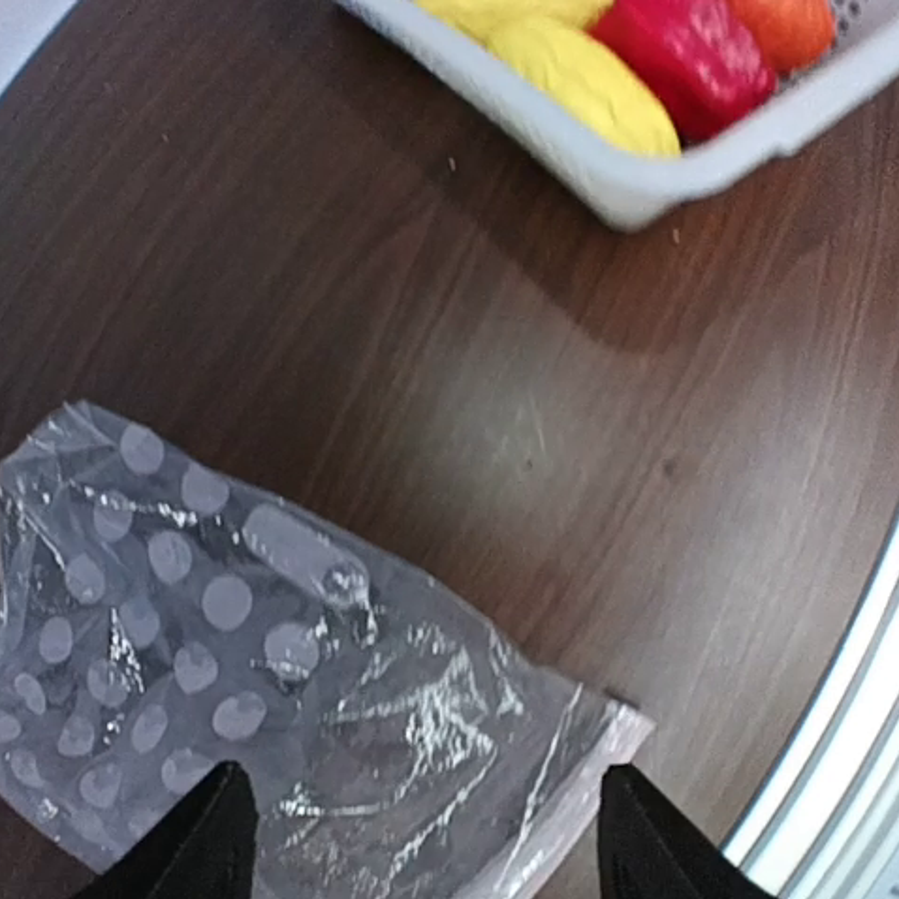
Prompt: Where would you grab the basket at 884,36, its left or right side, to pull it in toward the middle of the image?
Response: Left.

Prompt: Splitting the photo down the middle, which half would be safe to throw away if the part of the basket at 884,36 is needed, left or right?
Response: Left.

